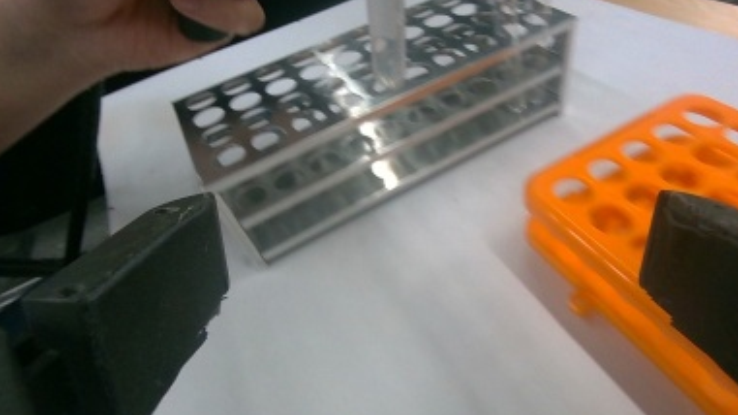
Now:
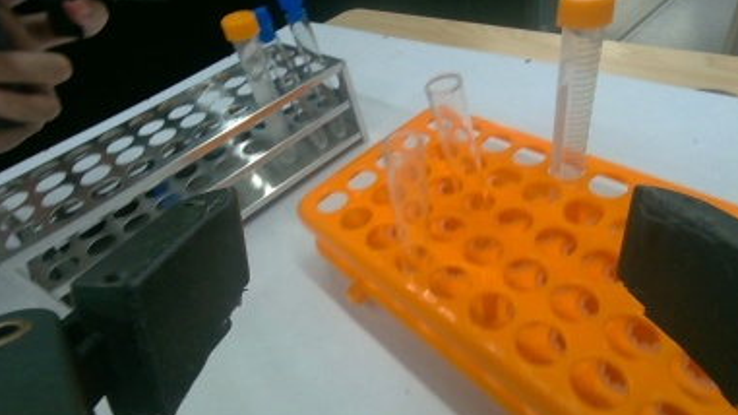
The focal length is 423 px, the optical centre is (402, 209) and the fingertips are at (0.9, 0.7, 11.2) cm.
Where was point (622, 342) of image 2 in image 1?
out of view
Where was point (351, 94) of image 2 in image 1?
[567, 58]
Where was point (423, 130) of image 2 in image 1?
[680, 122]
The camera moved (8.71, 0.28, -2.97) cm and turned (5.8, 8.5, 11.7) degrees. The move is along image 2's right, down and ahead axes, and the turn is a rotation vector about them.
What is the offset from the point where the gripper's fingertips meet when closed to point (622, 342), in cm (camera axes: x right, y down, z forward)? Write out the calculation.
Same point in image 1: out of view, so can't triangulate
Depth ≈ 14.9 cm
Right of the camera = (x − centre x) × depth / focal length = (622 − 402) × 14.9 / 423 = 7.7 cm
Down from the camera = (y − centre y) × depth / focal length = (342 − 209) × 14.9 / 423 = 4.7 cm
From the fingertips = (right, down, depth) − fingertips = (7.7, 4.7, 14.9) − (0.9, 0.7, 11.2) = (6.8, 4.0, 3.7) cm
If I closed now, would that point be between the fingertips? no
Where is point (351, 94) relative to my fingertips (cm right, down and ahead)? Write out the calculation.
Same point in image 1: (567, 58)
Lens distortion: small
With the camera's turn undone = (567, 58) rotated by (-5.8, -8.5, -11.7) degrees = (468, 88)
Shift in x = 468 − 351 = 117 px
Pixels from centre = 468 − 402 = 66 px
Depth = (focal length × move right − pixels from centre × move ahead) / shift = (423 × 8.71 − 66 × (-2.97)) / 117 = (3684.33 − (-196.02)) / 117 = 3880.35 / 117 = 33.2 cm
Right of the camera = (x − centre x) × depth / focal length = (351 − 402) × 33.2 / 423 = -4.0 cm
Down from the camera = (y − centre y) × depth / focal length = (94 − 209) × 33.2 / 423 = -9.0 cm
From the fingertips = (right, down, depth) − fingertips = (-4.0, -9.0, 33.2) − (0.9, 0.7, 11.2) = (-4.9, -9.7, 22.0) cm
If I closed now, would that point be between the fingertips? no
